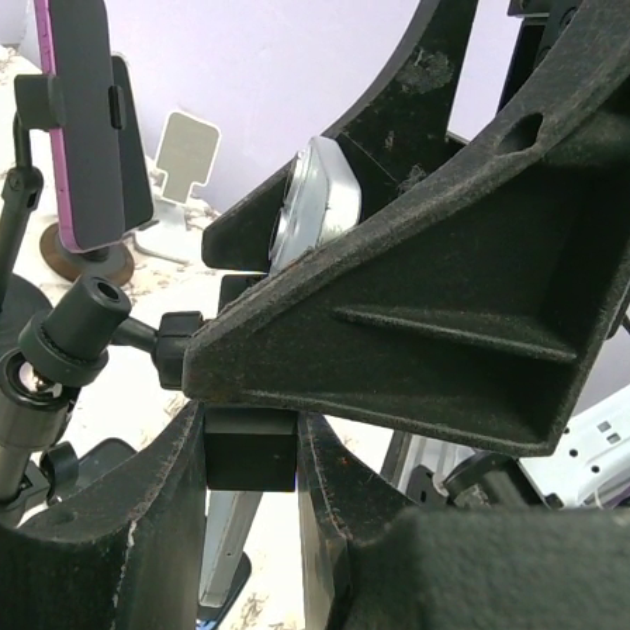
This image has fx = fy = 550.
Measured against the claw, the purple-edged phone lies left.
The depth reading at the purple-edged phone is 29.0 cm.
